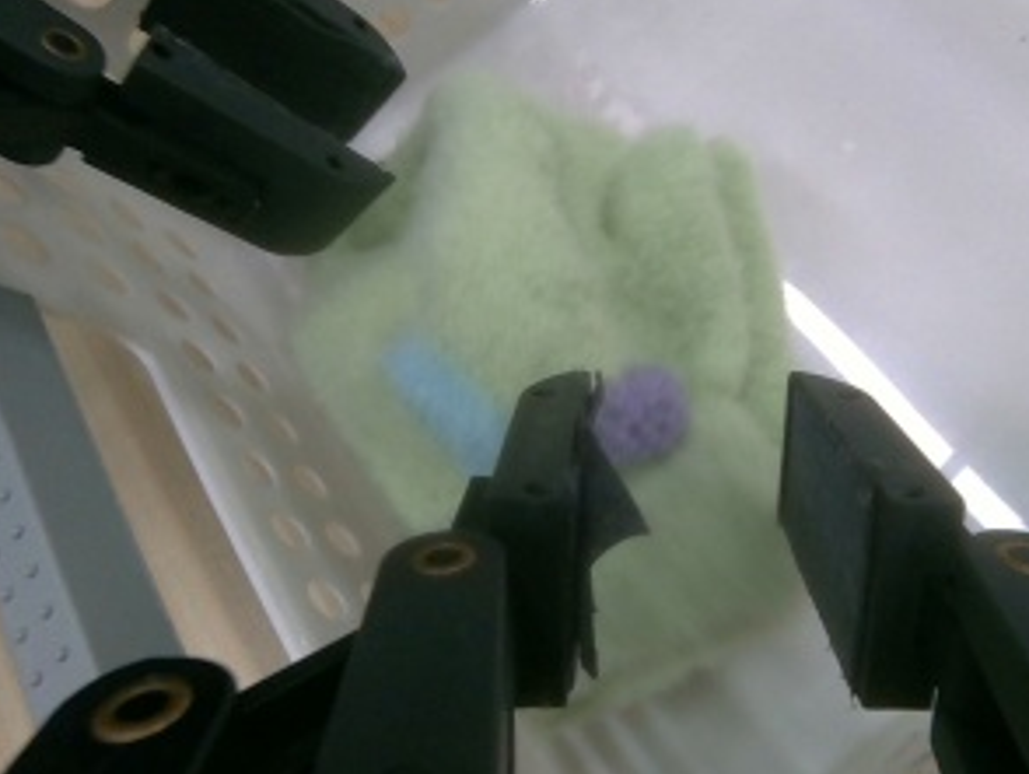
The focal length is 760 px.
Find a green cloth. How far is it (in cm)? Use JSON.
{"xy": [561, 250], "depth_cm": 12.0}
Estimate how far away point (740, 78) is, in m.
0.188
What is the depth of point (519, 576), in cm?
7.3
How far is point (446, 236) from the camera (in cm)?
12.0
